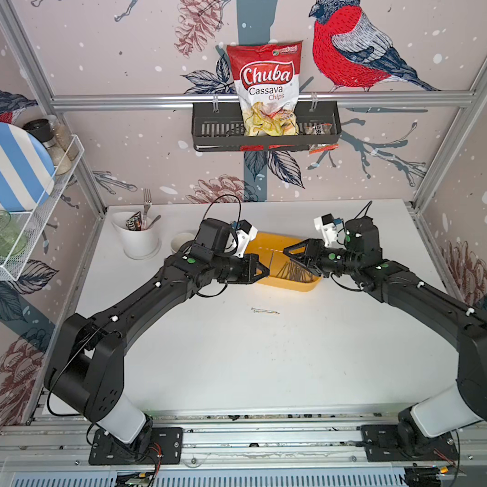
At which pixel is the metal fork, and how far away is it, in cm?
(146, 193), 107.3 cm
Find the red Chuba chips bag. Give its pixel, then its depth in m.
(270, 107), 0.869 m
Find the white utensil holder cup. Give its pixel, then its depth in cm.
(138, 243), 102.1 cm
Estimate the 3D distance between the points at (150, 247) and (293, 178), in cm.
56.4
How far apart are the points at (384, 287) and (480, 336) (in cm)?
18.7
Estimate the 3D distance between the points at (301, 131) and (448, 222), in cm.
60.2
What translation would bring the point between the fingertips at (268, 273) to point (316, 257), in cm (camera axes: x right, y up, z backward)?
10.2, 4.6, 7.5
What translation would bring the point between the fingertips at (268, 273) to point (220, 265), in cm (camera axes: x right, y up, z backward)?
-11.0, 3.1, 11.3
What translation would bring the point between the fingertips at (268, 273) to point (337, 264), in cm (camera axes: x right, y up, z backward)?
14.9, 3.0, 7.6
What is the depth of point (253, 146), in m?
0.90
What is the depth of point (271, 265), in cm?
84.1
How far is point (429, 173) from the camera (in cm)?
116.5
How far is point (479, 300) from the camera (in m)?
0.97
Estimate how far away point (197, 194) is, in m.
1.25
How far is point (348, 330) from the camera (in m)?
0.93
